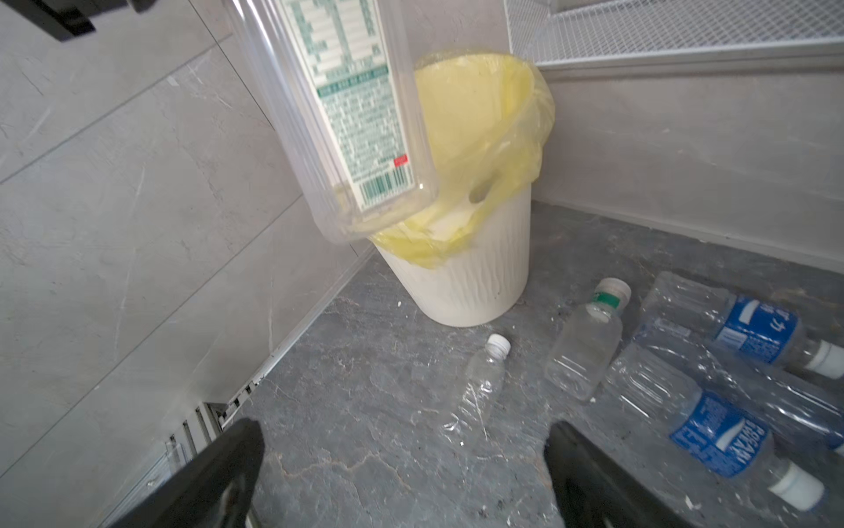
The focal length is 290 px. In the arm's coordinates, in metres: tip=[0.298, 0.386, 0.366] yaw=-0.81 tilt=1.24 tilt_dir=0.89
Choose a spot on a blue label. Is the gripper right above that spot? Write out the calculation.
Blue label: at (722, 435)
Spot straight below the gripper: (502, 521)
Error right in the picture: about 0.217 m
Error up in the picture: about 0.048 m
Picture right, in the arm's axes = (cos(yaw), sin(yaw)) = (cos(-0.81), sin(-0.81)) = (0.689, -0.724)
Picture up, in the arm's axes = (-sin(yaw), cos(yaw)) = (0.724, 0.689)
Move = error right * picture right + error up * picture up = 0.217 * (0.689, -0.724) + 0.048 * (0.724, 0.689) = (0.184, -0.124) m
Goal = tip + move = (0.298, 0.386) + (0.184, -0.124) = (0.482, 0.262) m
Length of the move = sqrt(0.184^2 + (-0.124)^2) = 0.222 m
Lined up (within 0.02 m)? 0.222 >= 0.02, so no
